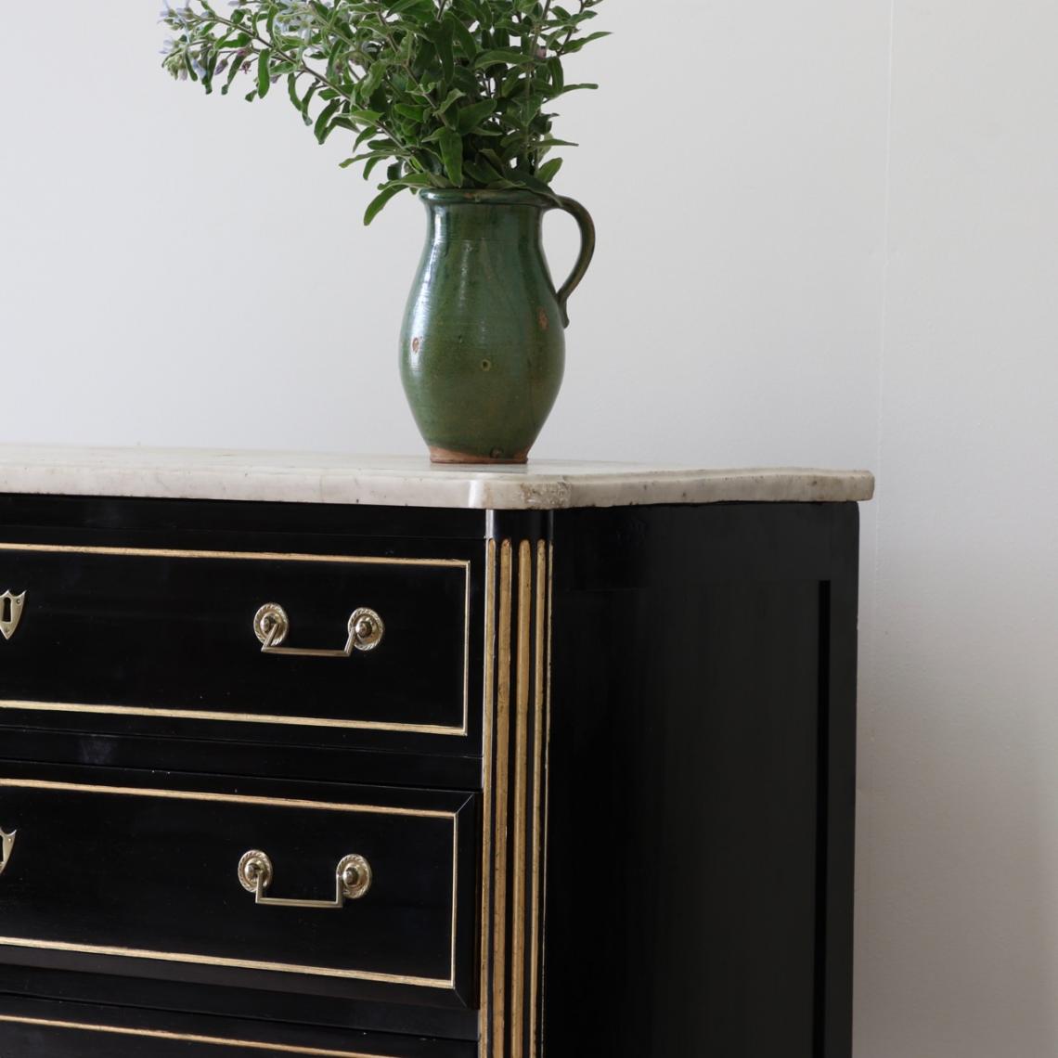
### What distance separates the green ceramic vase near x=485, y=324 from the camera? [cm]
Approximately 194.6 centimeters.

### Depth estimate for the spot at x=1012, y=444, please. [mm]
2254 millimeters.

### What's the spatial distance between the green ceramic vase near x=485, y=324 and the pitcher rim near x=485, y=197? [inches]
Close to 4.3 inches.

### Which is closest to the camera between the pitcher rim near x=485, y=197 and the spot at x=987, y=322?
Pretty sure it's the pitcher rim near x=485, y=197.

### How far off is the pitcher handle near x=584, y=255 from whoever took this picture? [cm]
That's 203.7 centimeters.

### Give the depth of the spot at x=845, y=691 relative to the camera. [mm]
I'd estimate 2016 millimeters.

